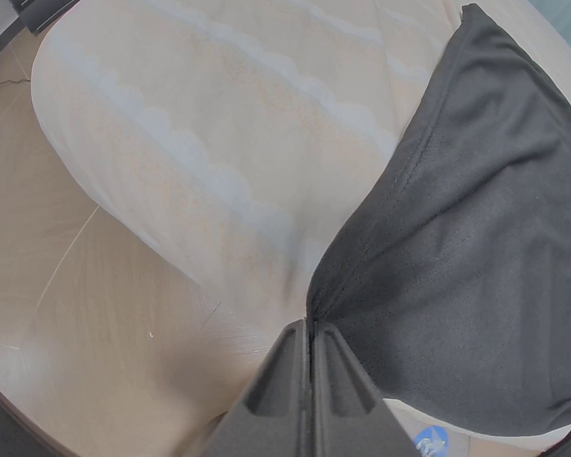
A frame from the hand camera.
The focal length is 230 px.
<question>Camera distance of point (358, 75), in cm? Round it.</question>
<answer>13 cm</answer>
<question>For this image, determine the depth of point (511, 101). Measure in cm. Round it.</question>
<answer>13 cm</answer>
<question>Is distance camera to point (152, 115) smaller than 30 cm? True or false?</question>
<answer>true</answer>
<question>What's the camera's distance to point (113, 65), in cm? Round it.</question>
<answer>11 cm</answer>
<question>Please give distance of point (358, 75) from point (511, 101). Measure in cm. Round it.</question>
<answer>15 cm</answer>
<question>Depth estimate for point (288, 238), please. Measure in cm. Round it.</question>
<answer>11 cm</answer>
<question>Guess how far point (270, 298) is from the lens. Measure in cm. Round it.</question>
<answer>12 cm</answer>
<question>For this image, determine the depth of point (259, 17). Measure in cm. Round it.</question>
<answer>13 cm</answer>
